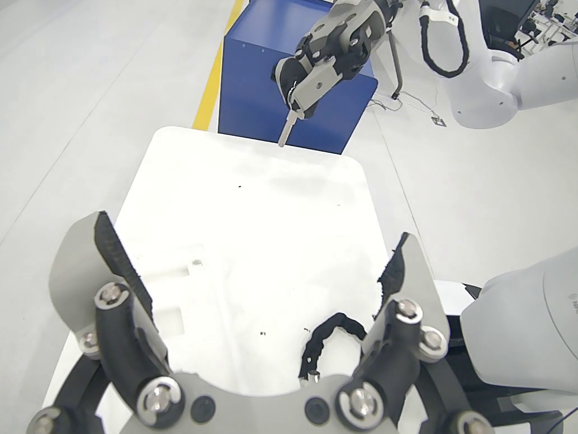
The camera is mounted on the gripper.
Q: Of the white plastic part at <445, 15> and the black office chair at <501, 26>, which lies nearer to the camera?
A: white plastic part
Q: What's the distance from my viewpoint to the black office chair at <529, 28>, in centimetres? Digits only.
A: 366.9
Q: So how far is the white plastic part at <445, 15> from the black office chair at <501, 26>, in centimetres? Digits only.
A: 496.3
